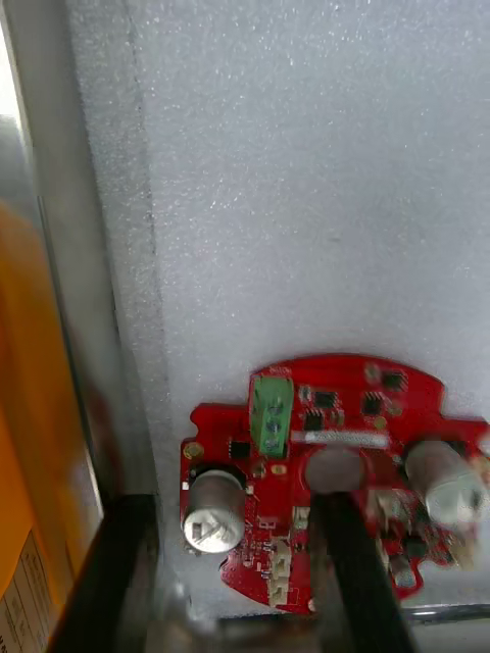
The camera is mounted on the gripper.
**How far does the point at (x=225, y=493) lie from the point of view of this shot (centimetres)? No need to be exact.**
11 centimetres

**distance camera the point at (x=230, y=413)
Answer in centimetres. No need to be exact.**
11 centimetres

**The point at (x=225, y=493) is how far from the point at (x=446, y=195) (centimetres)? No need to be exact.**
10 centimetres

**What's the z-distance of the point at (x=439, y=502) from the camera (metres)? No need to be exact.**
0.10 metres

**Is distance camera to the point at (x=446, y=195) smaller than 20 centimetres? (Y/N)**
Y

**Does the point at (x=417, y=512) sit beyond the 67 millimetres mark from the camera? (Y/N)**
Y

